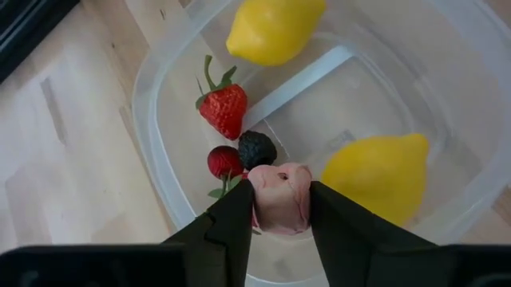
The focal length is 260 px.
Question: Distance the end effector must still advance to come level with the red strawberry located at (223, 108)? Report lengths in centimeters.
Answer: 6.3

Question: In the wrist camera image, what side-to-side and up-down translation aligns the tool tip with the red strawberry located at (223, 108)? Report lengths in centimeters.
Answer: left by 3.1, up by 2.3

